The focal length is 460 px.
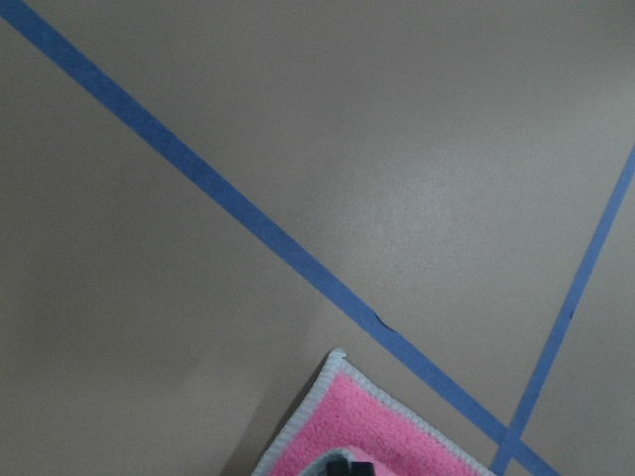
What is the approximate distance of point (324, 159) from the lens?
216 mm

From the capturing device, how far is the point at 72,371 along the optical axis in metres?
0.165

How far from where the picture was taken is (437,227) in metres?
0.236

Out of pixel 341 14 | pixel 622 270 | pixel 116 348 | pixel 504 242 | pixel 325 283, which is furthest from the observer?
pixel 622 270

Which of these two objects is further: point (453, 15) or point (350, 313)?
point (453, 15)

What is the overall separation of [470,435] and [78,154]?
218 millimetres

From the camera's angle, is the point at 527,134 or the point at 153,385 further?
the point at 527,134

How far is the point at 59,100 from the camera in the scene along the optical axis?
0.174 meters

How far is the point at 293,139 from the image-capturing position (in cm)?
21.1

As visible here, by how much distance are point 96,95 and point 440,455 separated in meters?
0.219

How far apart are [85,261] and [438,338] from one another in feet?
0.531

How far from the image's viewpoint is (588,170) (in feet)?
0.943

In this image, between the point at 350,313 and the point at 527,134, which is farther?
the point at 527,134

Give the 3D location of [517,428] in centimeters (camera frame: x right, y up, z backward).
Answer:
(10.5, -9.9, -24.1)

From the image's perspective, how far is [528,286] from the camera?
25.6cm

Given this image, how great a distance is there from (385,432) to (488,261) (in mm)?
104

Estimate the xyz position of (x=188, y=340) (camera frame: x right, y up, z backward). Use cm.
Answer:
(-5.1, -4.0, -18.2)

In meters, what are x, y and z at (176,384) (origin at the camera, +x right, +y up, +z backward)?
(-0.055, -0.056, -0.178)

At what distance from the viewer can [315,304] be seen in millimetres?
205

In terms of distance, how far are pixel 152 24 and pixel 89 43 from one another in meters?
0.026

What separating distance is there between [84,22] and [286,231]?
11.6cm

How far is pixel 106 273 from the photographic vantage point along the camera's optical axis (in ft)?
0.569

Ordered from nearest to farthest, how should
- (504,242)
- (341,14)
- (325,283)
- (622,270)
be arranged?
(325,283) → (341,14) → (504,242) → (622,270)
